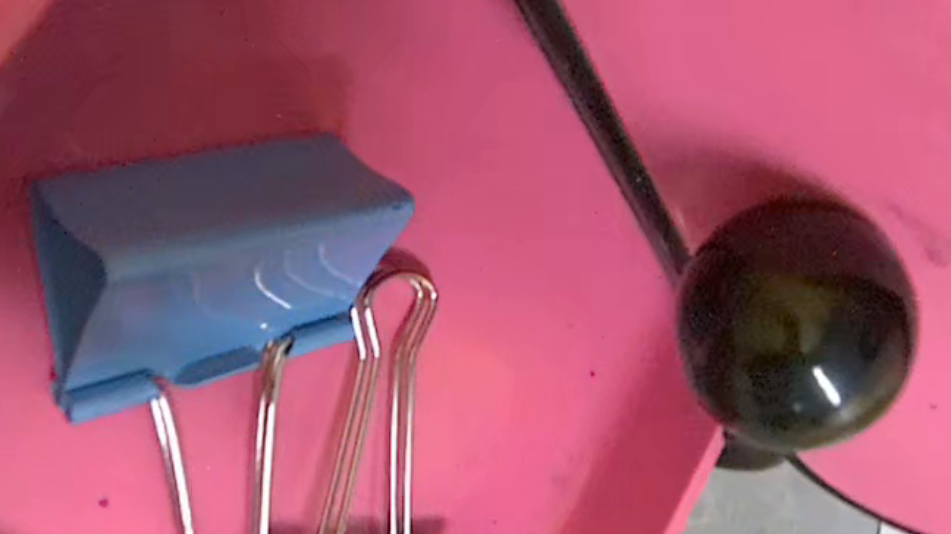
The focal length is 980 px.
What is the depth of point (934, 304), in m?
0.13
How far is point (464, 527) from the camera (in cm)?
21.5
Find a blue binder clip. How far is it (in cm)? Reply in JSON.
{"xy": [210, 255], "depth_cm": 13.3}
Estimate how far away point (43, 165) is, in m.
0.14
